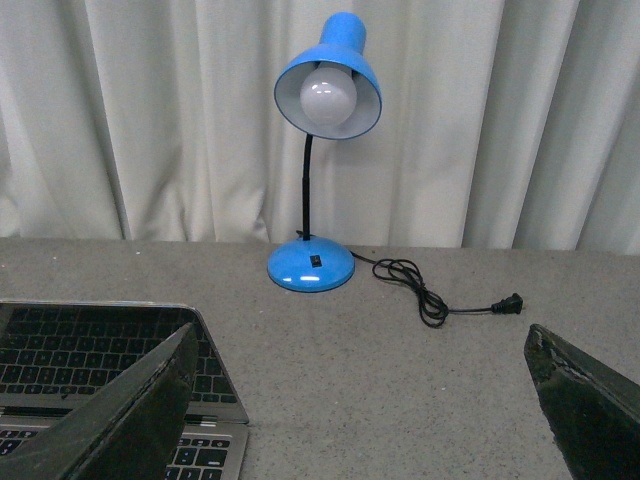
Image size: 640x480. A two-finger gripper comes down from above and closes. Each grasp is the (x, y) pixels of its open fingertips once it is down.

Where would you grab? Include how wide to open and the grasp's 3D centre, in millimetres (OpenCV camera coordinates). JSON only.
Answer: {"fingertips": [[499, 295], [515, 321]], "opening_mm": 56, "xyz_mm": [255, 86, 543]}

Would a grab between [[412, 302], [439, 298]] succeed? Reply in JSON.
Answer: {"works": true}

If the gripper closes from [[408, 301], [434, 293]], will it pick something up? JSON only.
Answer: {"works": true}

